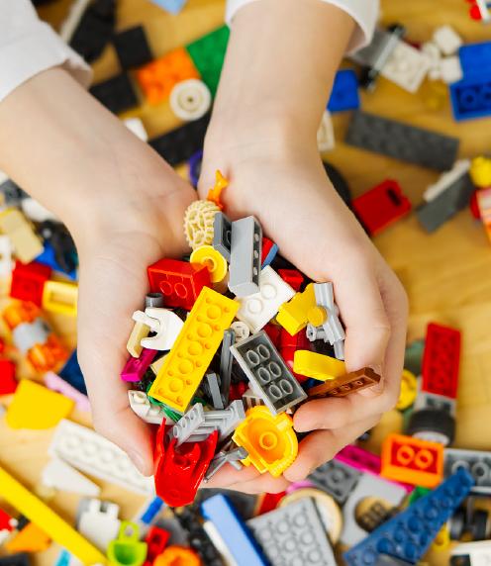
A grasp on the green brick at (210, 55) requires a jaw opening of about 1.6 cm.
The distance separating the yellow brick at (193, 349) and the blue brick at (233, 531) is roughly 11.5 cm.
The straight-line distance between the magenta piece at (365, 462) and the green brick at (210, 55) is 19.8 cm.
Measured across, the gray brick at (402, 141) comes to 1.6 cm.
